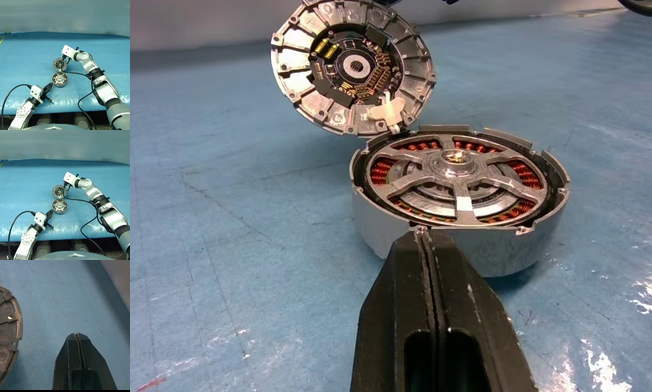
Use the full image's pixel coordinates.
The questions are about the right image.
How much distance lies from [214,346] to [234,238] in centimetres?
5.4

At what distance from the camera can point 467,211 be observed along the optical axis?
0.12 meters

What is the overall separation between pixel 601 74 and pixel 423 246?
383 millimetres

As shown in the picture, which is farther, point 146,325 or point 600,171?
point 600,171

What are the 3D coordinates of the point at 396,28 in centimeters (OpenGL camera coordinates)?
(0.2, 9.9, -18.3)

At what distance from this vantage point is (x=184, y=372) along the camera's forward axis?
4.01 inches

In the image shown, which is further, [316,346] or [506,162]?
[506,162]

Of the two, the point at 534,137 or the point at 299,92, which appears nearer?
the point at 299,92

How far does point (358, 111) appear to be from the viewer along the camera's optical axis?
0.565ft

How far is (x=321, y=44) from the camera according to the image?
17.6 centimetres

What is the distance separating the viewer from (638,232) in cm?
16.2

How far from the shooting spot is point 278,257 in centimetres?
14.2

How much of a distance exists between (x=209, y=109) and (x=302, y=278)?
0.749 ft

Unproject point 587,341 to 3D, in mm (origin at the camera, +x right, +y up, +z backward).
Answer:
(71, -51, -115)

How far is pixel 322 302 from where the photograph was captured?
4.90 inches

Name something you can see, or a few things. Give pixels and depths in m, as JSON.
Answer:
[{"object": "spoked rotor", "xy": [456, 174], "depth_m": 0.141}]

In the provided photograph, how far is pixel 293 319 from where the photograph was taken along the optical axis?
0.12m
